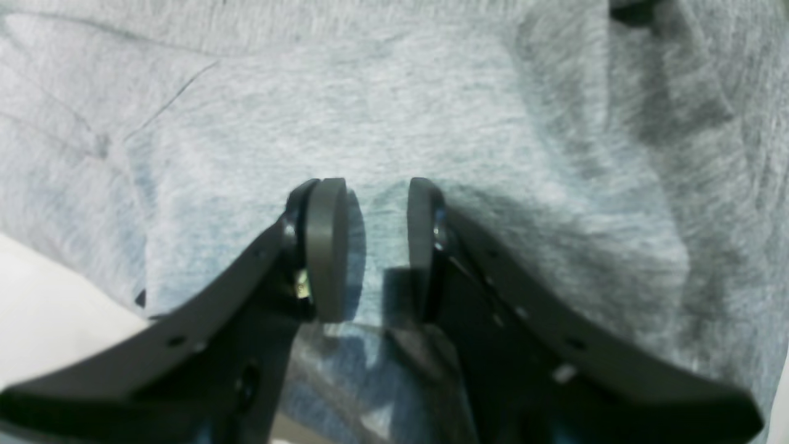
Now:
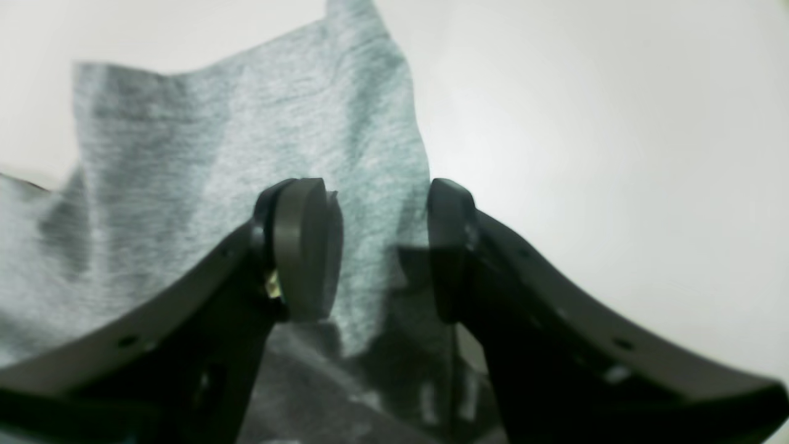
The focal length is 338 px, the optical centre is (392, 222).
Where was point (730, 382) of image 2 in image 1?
on the gripper
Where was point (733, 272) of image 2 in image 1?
out of view
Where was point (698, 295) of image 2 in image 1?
out of view
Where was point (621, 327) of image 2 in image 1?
on the gripper
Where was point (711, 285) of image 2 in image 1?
out of view
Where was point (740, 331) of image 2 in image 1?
out of view
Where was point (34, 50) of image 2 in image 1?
out of view
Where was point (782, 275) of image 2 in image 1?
out of view
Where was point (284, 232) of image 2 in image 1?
moved
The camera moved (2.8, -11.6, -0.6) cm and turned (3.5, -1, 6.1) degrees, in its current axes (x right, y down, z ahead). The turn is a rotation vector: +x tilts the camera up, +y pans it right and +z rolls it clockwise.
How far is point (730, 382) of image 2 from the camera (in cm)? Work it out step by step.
Same point in image 1: it moves with the camera, so can't triangulate
Depth by eye ≈ 4.4 cm
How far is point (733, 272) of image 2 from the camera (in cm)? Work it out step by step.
Same point in image 1: out of view, so can't triangulate
Depth by eye ≈ 10.7 cm
